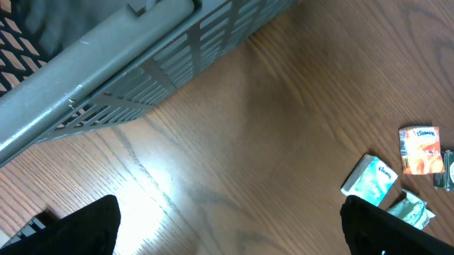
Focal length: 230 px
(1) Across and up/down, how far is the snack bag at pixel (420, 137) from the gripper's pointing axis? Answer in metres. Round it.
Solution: right by 0.30, down by 0.10
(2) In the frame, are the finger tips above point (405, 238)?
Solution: yes
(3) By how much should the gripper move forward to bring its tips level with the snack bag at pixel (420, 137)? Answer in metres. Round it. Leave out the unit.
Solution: 0.24
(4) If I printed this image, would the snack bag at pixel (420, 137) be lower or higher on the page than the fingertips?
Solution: higher
